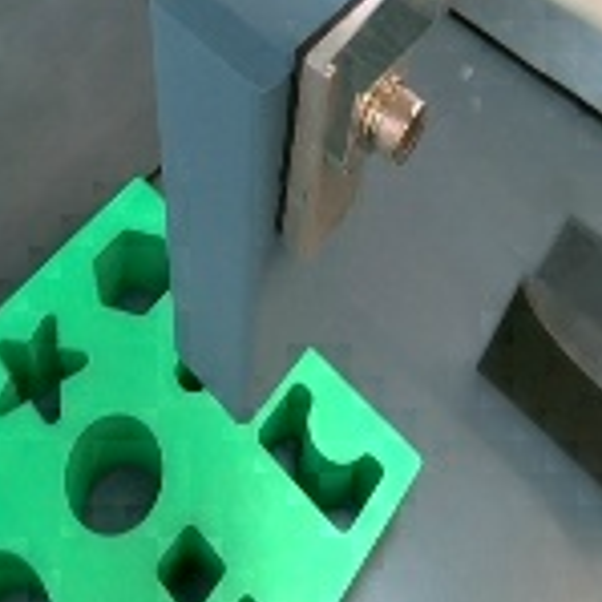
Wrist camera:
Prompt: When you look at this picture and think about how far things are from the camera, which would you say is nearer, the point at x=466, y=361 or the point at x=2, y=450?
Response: The point at x=2, y=450.

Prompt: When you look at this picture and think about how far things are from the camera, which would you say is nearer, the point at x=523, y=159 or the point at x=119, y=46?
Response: The point at x=119, y=46.

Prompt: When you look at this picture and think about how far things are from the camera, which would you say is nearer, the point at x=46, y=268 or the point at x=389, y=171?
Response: The point at x=46, y=268.

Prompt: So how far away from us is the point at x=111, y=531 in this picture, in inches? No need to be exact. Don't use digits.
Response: Fourteen inches.

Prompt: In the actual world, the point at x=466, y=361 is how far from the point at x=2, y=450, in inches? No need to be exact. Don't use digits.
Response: Twelve inches.

